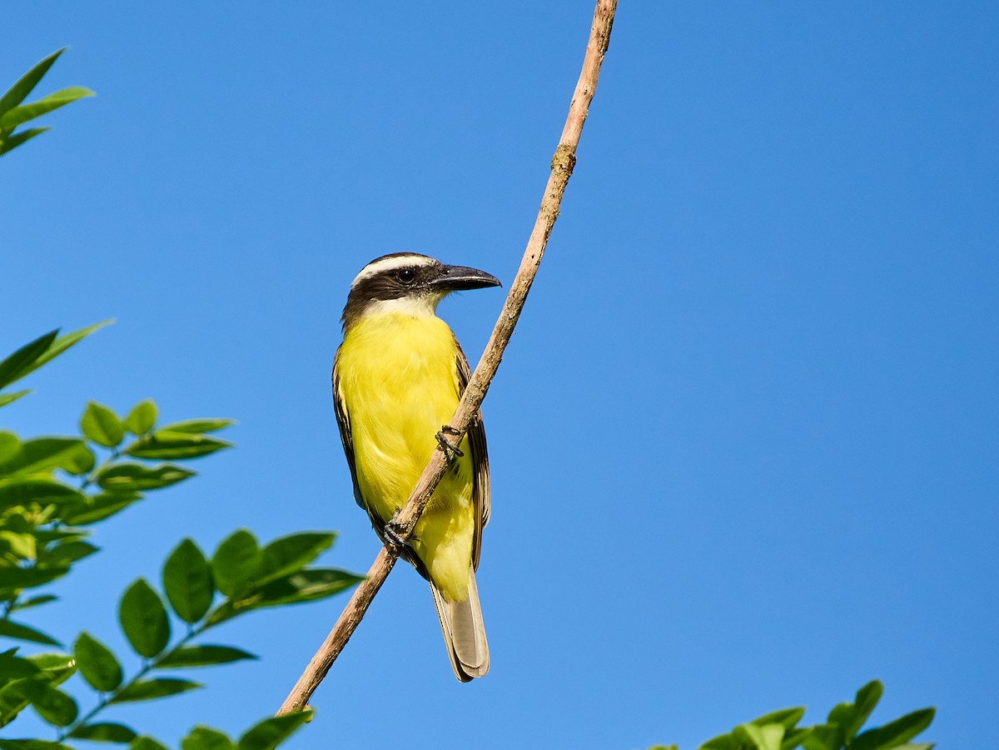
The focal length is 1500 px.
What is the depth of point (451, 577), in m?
0.66
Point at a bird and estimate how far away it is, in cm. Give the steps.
Pixel: (410, 426)
Edges: (384, 255), (461, 681)
Apparent size = √((461 − 384)² + (681 − 255)²) = 433 px
Real size ≈ 18.5 cm
Distance = focal length × real size ÷ apparent size = 1500 × 18.5 ÷ 433 = 64.1 cm
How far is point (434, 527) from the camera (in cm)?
65.0
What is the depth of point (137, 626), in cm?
31.3
